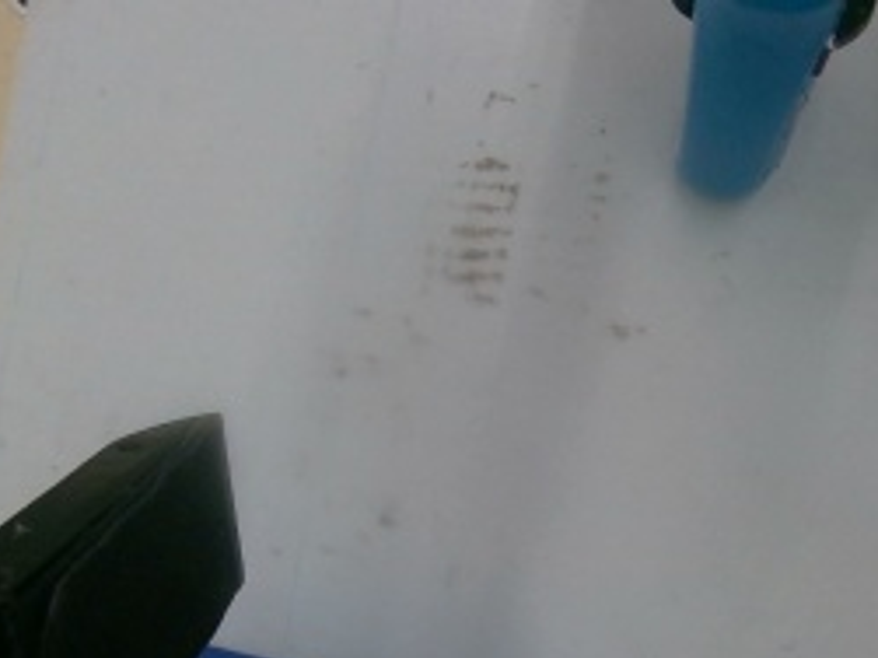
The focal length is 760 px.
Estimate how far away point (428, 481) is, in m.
0.369
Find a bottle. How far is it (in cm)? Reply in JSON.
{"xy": [760, 40], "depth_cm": 22.4}
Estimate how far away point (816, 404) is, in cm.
35.0
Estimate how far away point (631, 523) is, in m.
0.357
